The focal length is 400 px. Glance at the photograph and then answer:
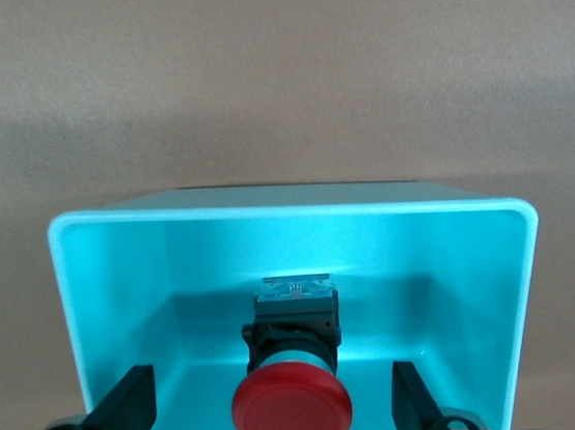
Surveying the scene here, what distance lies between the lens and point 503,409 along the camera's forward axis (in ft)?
0.430

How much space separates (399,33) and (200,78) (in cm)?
8.6

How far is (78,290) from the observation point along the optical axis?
0.127 metres

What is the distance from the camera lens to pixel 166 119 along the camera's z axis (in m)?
0.179

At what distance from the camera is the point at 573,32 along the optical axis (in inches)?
6.51

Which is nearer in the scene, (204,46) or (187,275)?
(204,46)

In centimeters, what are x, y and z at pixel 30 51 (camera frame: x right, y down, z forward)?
(-10.9, -6.9, 17.4)

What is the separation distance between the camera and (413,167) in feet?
0.595

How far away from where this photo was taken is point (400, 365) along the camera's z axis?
0.142 metres

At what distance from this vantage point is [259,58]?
0.563 ft

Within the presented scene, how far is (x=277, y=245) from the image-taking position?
192 millimetres

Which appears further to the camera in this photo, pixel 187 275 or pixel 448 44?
pixel 187 275

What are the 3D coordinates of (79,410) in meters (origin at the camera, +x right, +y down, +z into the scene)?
(-0.114, 0.107, 0.220)

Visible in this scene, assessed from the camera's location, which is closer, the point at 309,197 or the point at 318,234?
the point at 309,197

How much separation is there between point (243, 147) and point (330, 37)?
0.060 meters

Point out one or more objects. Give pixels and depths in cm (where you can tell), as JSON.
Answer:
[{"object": "cyan bin", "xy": [289, 216]}, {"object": "red button", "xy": [293, 412], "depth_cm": 12.0}]

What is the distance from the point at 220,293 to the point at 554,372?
0.181 m

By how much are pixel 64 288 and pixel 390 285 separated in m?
0.139
